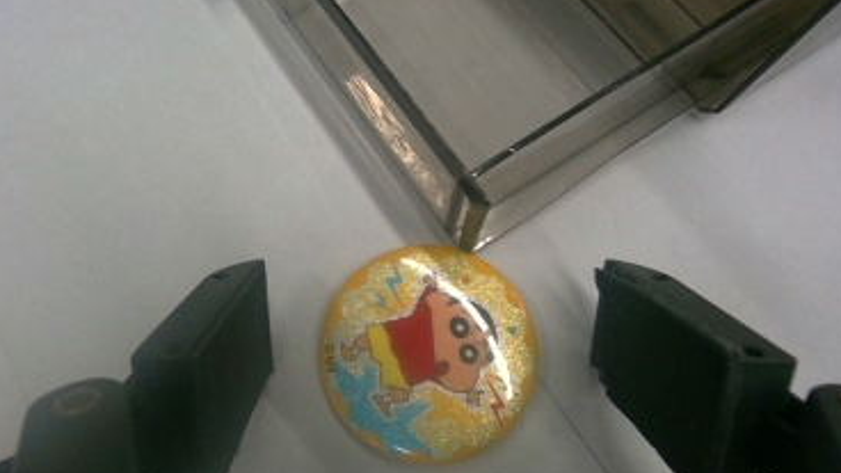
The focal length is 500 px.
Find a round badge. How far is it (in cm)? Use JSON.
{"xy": [430, 332], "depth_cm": 9.8}
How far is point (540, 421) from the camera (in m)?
0.10
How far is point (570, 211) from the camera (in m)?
0.11
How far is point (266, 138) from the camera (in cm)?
12.0
